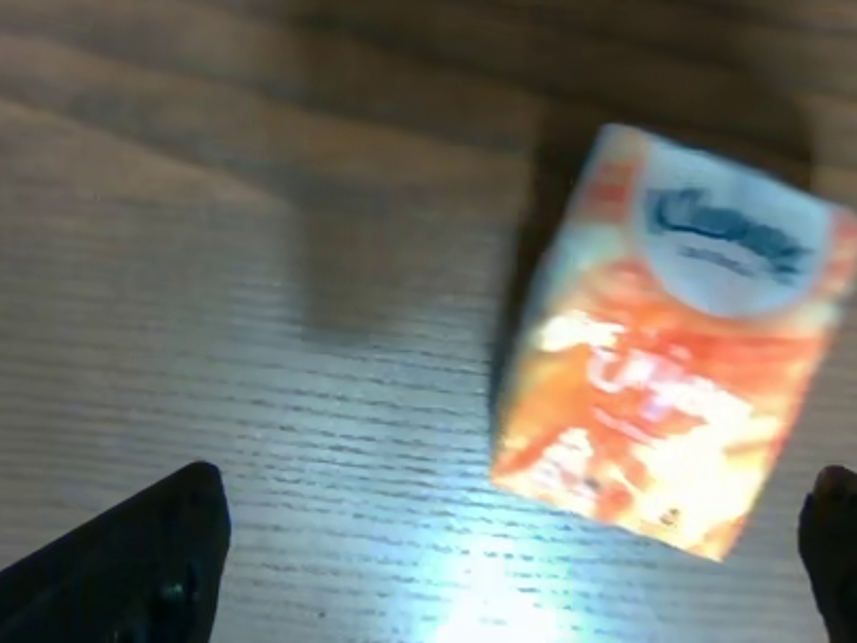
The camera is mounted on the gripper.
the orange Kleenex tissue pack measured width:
5.4 cm.
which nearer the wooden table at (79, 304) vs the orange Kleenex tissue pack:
The orange Kleenex tissue pack.
